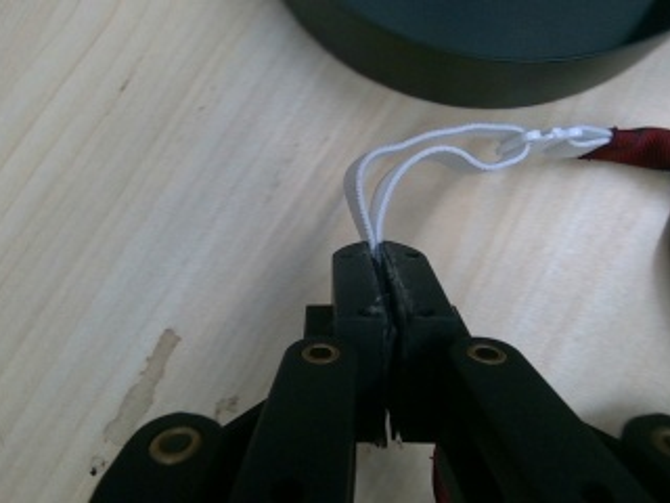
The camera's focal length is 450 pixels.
> How far away does the spot at pixel (x=346, y=55) sit from the point where this was shot, in inches?
5.2 inches
> Is the spot at pixel (x=82, y=177) less than 10 inches from the camera?
Yep
> I need to know which is nearer the camera, the spot at pixel (x=294, y=290) or the spot at pixel (x=415, y=336).
The spot at pixel (x=415, y=336)
> how far apart the spot at pixel (x=143, y=214) and the spot at pixel (x=641, y=300)
Answer in inches.
5.9 inches
> Could you estimate how far the spot at pixel (x=313, y=137) is from the camera, in inches?
5.5 inches
> Depth reading at the spot at pixel (x=641, y=300), in inches?
5.2 inches
> How far is the spot at pixel (x=143, y=214) from where the picture was taken, in inches?
5.5 inches
